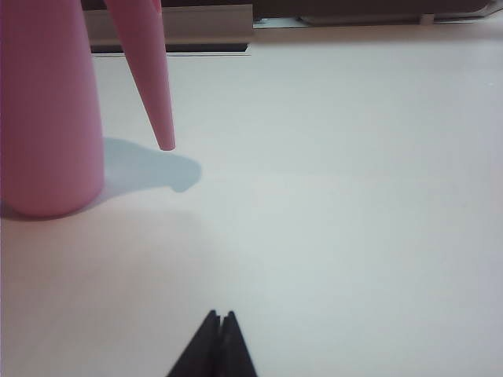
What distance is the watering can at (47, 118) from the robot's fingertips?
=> Around 0.234m, I'd say.
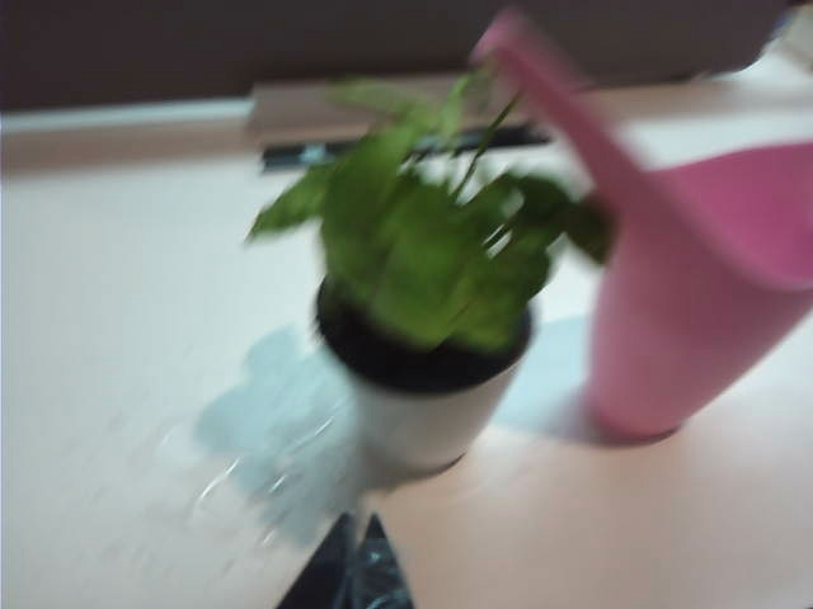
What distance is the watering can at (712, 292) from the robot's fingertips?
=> Around 0.270m, I'd say.
